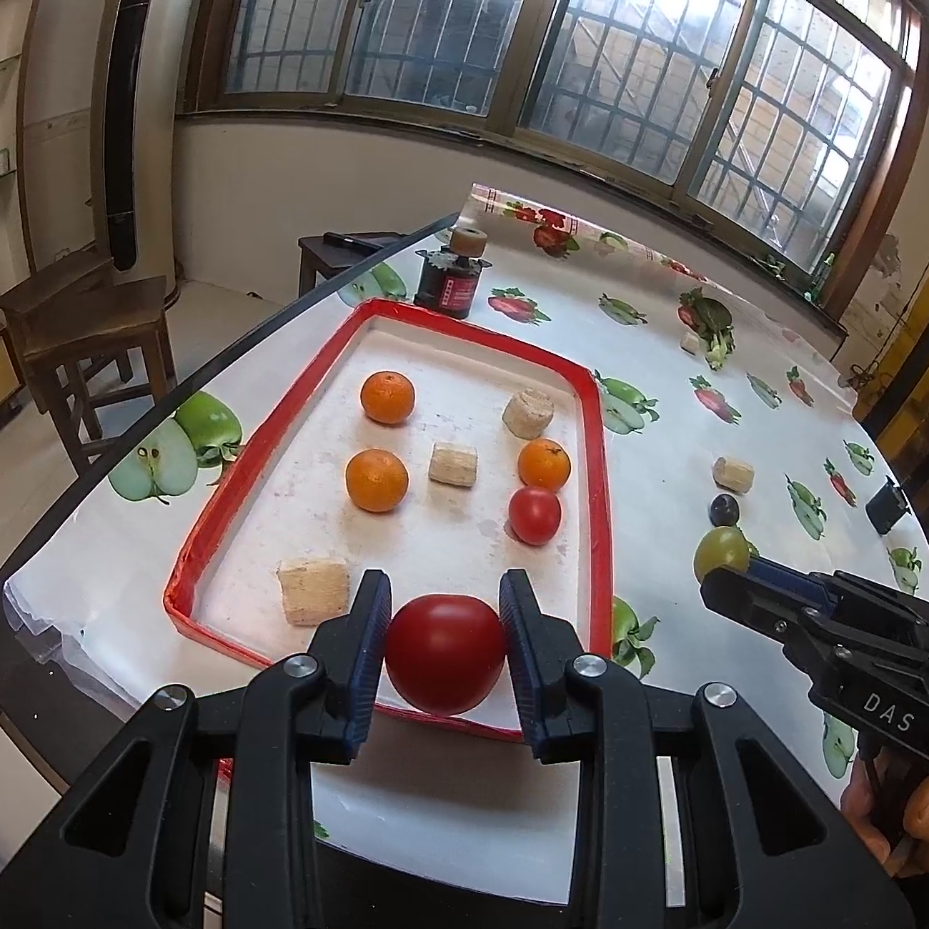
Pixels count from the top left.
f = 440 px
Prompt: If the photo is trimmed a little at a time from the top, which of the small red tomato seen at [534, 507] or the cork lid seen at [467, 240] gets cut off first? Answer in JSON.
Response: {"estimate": "the cork lid"}

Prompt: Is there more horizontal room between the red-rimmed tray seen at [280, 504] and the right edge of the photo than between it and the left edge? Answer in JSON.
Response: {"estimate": "yes"}

